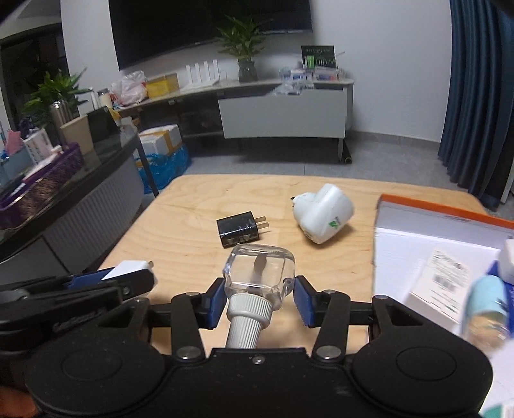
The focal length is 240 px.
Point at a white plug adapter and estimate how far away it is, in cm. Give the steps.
Position in the image: (322, 218)
Edge pixels: (299, 226), (345, 195)
Size in the image = sqrt((345 - 299)^2 + (226 - 195)^2) = 55 px
True size ≈ 6.1 cm
Distance = focal length * true size / size in the image = 240 * 6.1 / 55 = 26.6 cm
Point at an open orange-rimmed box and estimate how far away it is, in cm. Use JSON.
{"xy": [417, 244], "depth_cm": 24.1}
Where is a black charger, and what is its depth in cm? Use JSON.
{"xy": [241, 228], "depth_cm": 27.4}
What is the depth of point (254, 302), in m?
0.112
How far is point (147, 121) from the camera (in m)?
1.269
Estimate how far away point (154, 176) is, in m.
1.137
